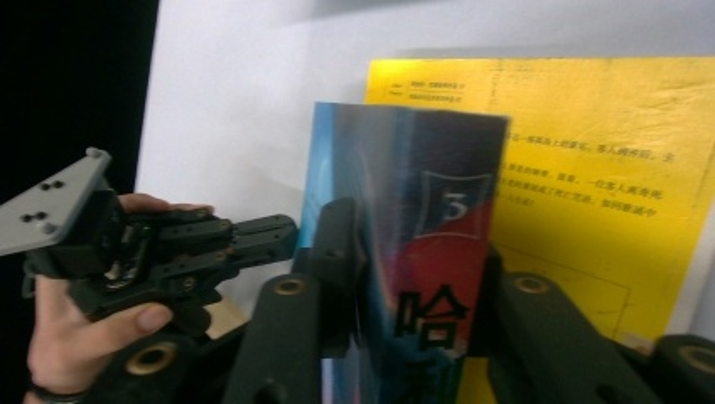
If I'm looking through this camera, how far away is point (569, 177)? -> 0.126 m
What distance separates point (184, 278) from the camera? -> 0.212 m
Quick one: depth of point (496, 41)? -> 0.165 m
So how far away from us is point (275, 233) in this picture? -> 0.225 m
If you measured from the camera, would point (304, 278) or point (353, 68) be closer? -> point (304, 278)
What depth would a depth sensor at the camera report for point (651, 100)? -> 0.112 m
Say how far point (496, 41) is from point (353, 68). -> 0.093 m
